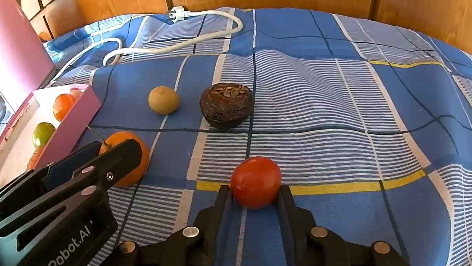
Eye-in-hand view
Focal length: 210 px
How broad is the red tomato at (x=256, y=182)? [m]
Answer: I'd say 0.027 m.
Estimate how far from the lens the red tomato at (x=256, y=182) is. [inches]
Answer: It's about 4.4 in away.
